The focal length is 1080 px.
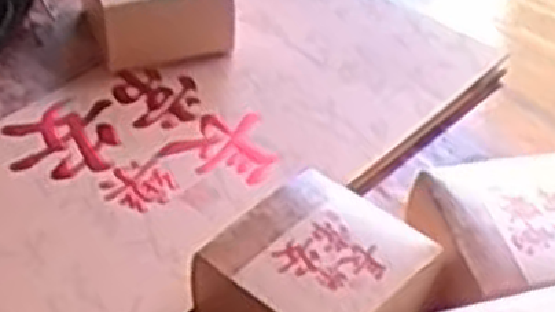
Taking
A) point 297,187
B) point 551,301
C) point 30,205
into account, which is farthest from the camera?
point 30,205

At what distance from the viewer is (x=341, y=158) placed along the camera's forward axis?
0.634m

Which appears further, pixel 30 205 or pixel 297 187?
pixel 30 205

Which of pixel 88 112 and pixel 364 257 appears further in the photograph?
pixel 88 112

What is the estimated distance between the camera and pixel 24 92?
691mm

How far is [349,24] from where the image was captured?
0.743 m

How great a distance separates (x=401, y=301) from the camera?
0.503 m

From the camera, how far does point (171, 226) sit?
0.598m

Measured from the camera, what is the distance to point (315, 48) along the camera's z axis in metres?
0.721

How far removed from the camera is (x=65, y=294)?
0.557 m

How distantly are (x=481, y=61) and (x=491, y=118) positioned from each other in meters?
0.046

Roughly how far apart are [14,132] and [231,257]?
21.3cm

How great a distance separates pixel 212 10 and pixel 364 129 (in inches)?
5.07

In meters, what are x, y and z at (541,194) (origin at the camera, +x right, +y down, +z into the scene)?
(0.133, 0.019, 0.549)

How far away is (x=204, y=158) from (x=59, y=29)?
17.7 centimetres

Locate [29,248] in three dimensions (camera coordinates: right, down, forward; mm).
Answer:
(-133, 49, 582)

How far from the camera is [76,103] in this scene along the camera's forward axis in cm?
68.2

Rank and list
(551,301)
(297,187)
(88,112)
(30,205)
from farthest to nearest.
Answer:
(88,112)
(30,205)
(297,187)
(551,301)

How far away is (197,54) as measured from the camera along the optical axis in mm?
715

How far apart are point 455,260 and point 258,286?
0.309ft

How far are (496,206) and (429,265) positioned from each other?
5.3 centimetres

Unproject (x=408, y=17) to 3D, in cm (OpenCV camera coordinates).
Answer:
(9.0, -9.5, 74.4)

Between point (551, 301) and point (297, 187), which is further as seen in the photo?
point (297, 187)
